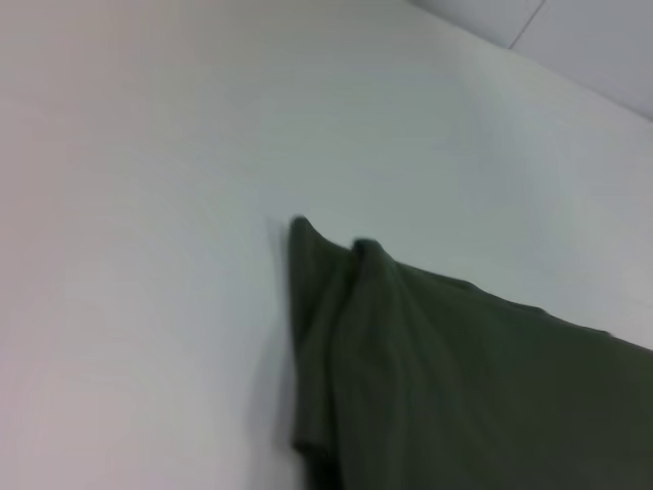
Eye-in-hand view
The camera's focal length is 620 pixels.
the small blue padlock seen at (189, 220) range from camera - Small blue padlock not visible.
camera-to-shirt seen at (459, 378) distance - 36 centimetres.
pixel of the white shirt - Not in view.
